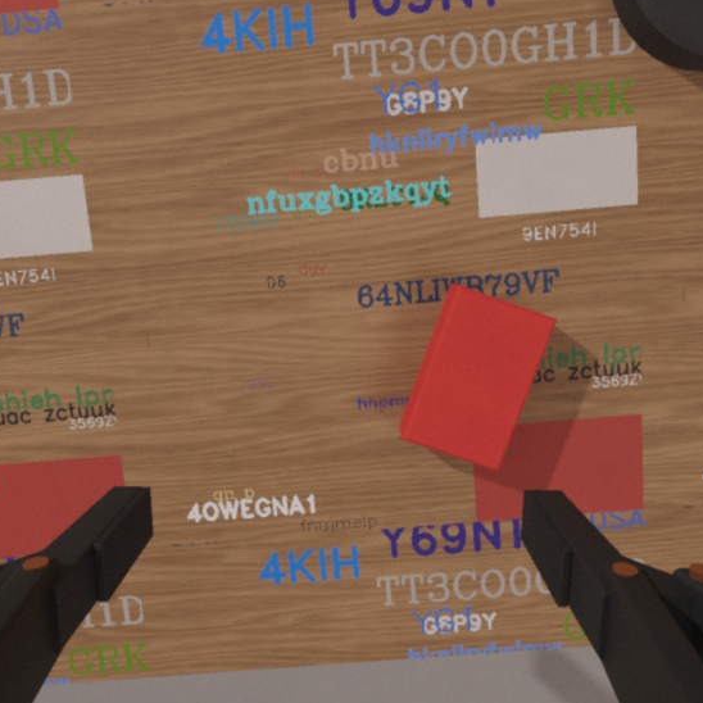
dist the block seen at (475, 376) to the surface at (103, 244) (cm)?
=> Estimated: 18.4 centimeters.
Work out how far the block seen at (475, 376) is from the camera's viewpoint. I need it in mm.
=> Its depth is about 260 millimeters.
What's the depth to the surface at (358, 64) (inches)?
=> It's roughly 10.5 inches from the lens.
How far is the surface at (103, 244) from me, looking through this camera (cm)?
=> It's about 27.8 centimeters away.
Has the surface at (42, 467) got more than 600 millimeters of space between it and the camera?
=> no
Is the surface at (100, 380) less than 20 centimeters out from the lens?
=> no
